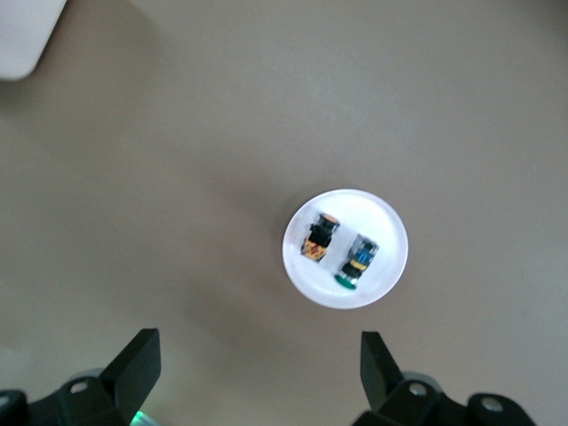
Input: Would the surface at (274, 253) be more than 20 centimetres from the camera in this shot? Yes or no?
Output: Yes.
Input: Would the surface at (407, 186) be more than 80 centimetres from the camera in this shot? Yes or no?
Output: No.
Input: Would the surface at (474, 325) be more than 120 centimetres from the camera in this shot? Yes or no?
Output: No.
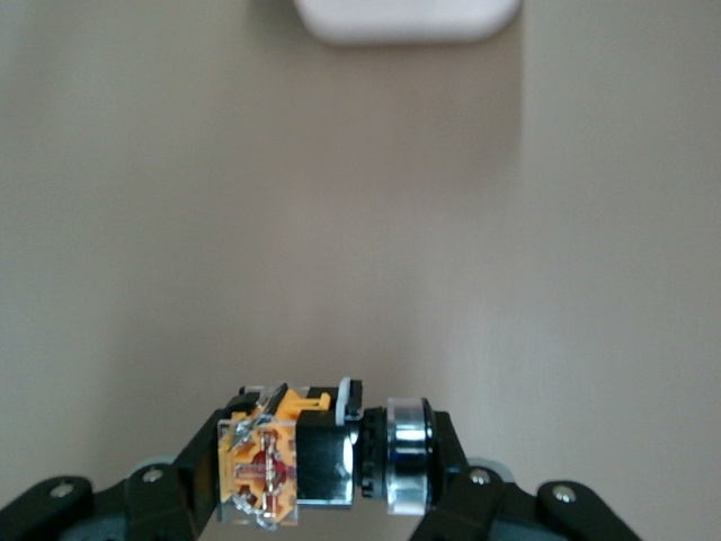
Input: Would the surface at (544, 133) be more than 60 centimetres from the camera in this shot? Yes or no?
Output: No.
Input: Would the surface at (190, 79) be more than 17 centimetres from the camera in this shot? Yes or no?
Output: Yes.
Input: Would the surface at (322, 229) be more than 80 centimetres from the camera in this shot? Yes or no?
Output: No.
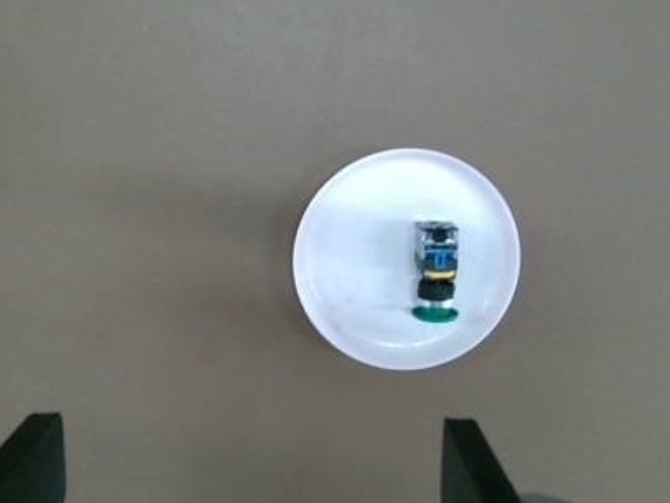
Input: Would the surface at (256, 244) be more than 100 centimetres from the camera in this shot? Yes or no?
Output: No.
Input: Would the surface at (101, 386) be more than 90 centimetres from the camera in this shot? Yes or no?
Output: No.
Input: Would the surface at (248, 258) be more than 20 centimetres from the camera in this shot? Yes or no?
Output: Yes.
